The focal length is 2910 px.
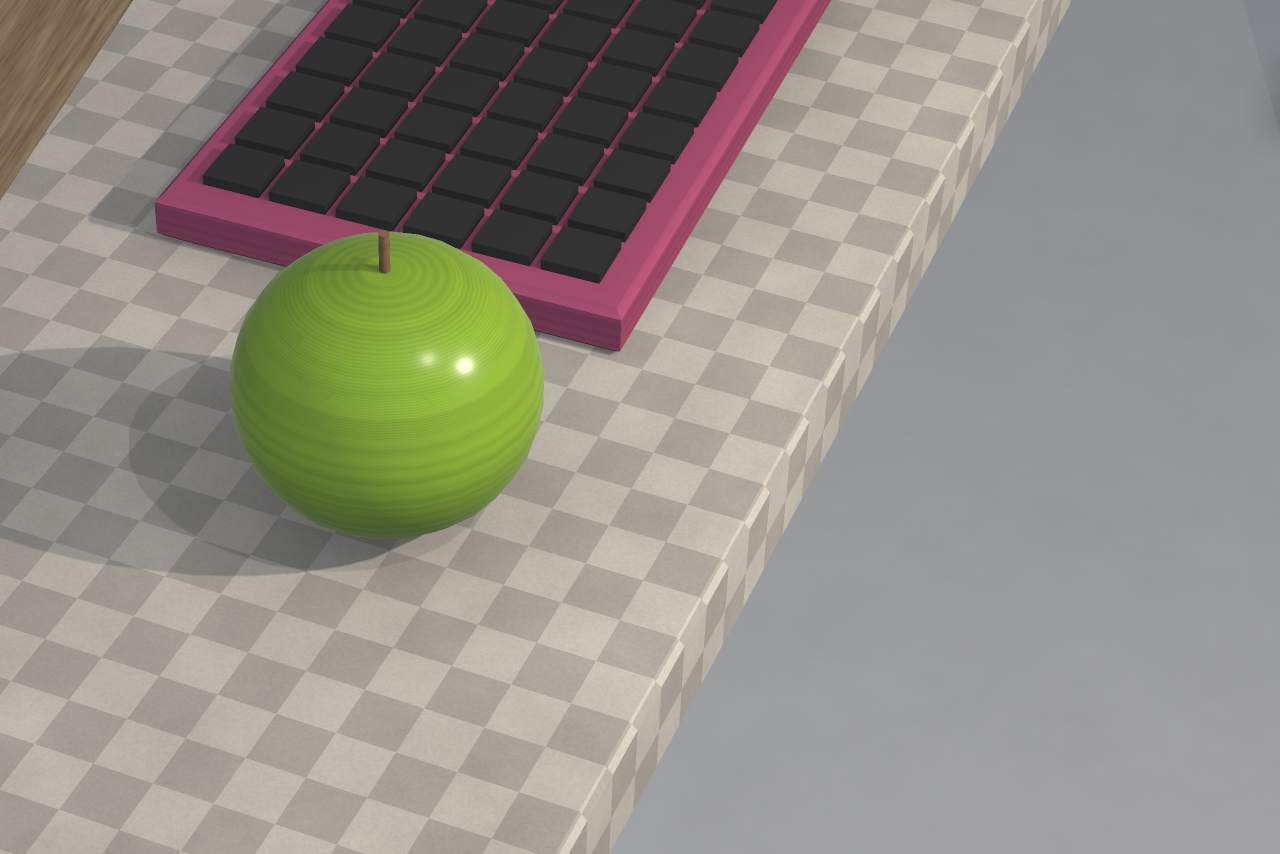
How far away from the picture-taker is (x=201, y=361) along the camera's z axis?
0.729m

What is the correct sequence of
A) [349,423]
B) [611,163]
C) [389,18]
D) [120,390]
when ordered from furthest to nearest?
1. [389,18]
2. [611,163]
3. [120,390]
4. [349,423]

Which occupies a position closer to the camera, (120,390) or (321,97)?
(120,390)

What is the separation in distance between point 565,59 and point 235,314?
0.129 m

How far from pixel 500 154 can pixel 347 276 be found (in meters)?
0.133

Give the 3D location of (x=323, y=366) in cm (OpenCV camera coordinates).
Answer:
(-6.9, -1.3, 63.9)

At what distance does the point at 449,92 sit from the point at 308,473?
0.182 m

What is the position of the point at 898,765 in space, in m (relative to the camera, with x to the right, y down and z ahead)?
(0.143, 0.188, 1.616)

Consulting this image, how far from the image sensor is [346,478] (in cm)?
64.4

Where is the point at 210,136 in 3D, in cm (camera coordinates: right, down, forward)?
(-11.9, -8.0, 80.5)

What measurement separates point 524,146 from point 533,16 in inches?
2.55

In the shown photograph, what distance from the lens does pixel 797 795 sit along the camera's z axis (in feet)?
5.235

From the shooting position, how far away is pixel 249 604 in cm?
66.3

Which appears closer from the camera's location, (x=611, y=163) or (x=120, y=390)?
(x=120, y=390)

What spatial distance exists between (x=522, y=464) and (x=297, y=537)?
59 millimetres

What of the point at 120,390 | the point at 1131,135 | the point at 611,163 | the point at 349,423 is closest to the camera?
the point at 349,423

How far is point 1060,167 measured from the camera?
2068 mm

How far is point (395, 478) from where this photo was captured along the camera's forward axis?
0.643 meters

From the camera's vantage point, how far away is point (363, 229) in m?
0.751

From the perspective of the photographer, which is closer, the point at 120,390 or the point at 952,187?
the point at 120,390

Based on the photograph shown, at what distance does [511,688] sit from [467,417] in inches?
2.40

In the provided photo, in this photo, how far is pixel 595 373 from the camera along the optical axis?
0.731 meters

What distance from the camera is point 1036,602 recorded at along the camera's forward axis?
172.1 cm
